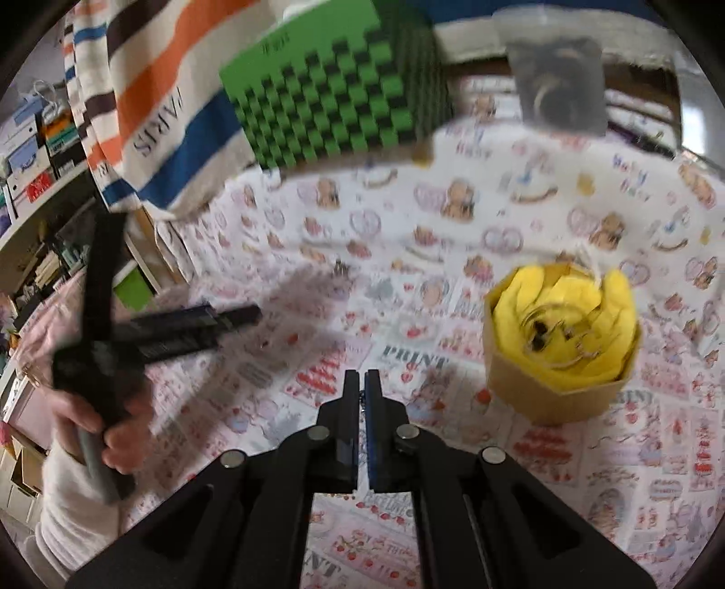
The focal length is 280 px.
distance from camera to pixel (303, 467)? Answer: 2.5 inches.
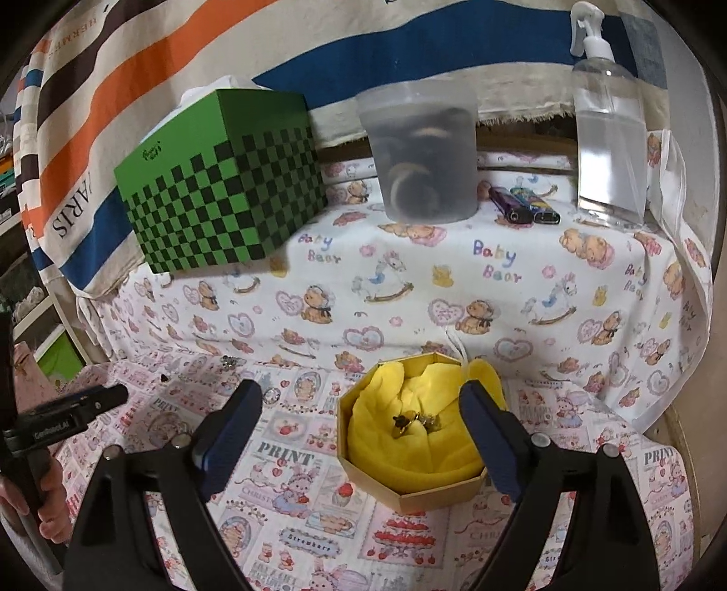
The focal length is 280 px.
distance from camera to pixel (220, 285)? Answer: 10.0 inches.
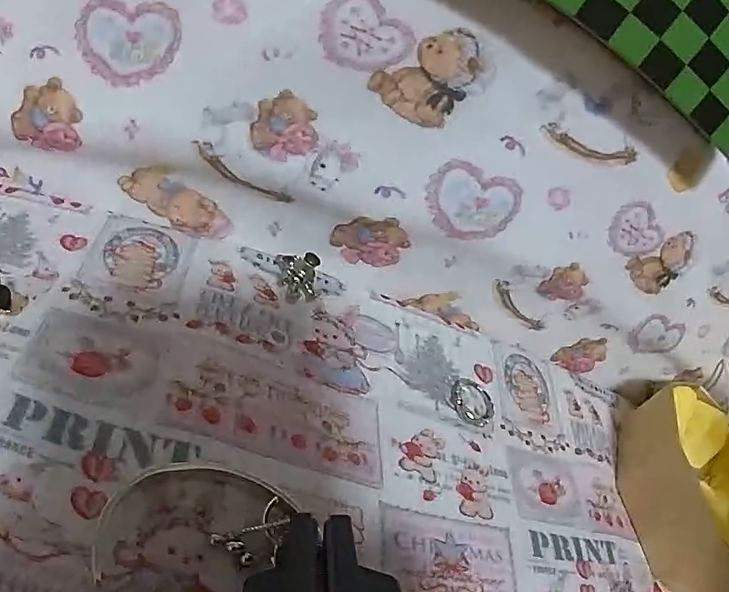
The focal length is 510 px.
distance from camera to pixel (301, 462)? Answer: 5.6 inches.
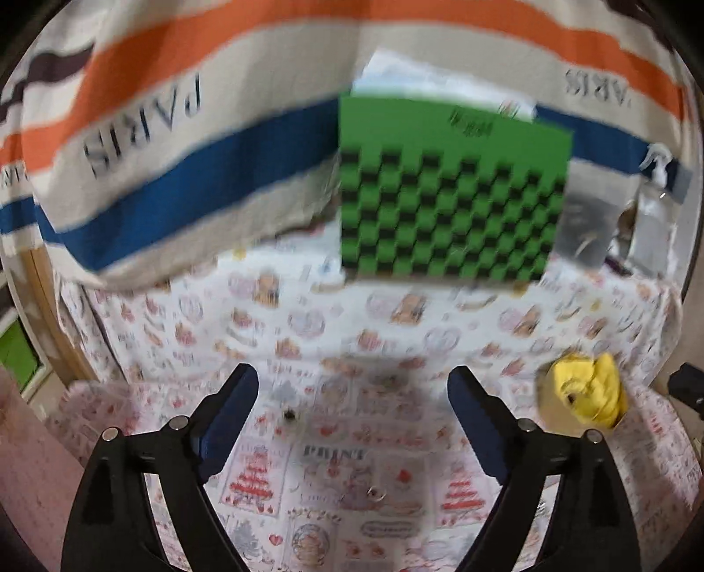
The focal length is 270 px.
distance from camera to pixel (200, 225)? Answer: 8.1 inches.
